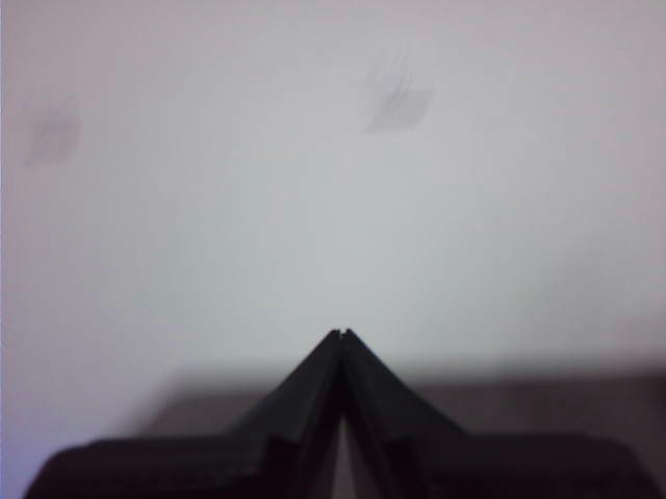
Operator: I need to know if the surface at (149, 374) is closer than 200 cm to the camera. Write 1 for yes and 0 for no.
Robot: 1
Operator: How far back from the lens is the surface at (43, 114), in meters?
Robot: 0.766 m from the camera.
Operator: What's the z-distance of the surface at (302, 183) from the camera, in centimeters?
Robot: Approximately 75.5 cm.
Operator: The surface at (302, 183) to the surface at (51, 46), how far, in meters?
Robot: Just about 0.449 m.
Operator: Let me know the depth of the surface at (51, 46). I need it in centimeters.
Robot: Around 74.6 cm.
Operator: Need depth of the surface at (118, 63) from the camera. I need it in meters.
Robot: I'd estimate 0.742 m.
